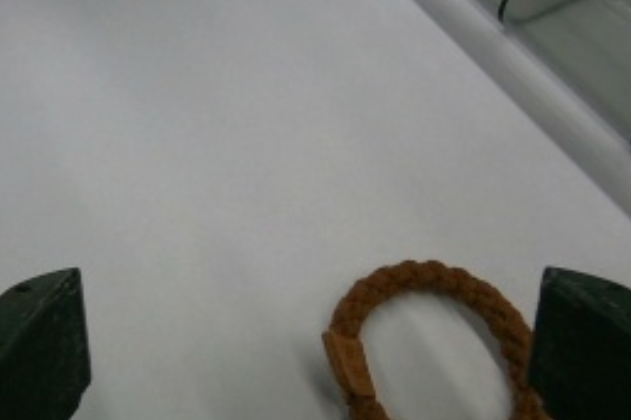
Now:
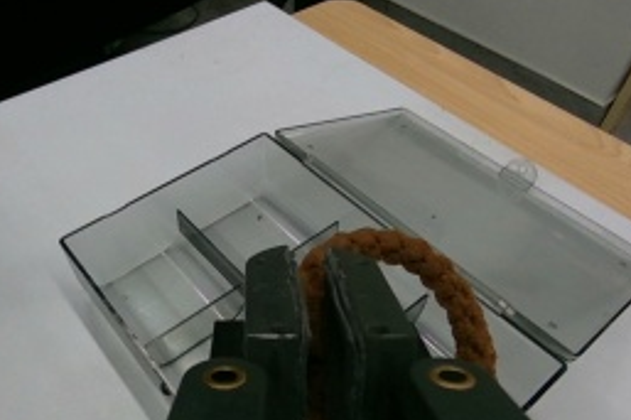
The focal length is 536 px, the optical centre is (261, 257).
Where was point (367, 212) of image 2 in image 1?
out of view
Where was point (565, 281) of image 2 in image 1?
out of view
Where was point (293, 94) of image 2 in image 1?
out of view
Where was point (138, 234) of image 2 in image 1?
out of view
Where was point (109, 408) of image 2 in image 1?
[440, 65]
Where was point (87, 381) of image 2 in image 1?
[404, 33]
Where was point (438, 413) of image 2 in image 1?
on the gripper
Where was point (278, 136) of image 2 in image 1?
out of view
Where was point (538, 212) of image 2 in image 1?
out of view
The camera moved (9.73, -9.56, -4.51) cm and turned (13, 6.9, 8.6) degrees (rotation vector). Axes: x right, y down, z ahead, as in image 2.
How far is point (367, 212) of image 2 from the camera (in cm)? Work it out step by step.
Same point in image 1: out of view, so can't triangulate
Estimated depth ≈ 25.7 cm
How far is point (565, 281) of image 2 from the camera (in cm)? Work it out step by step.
Same point in image 1: out of view, so can't triangulate
Estimated depth ≈ 26.7 cm
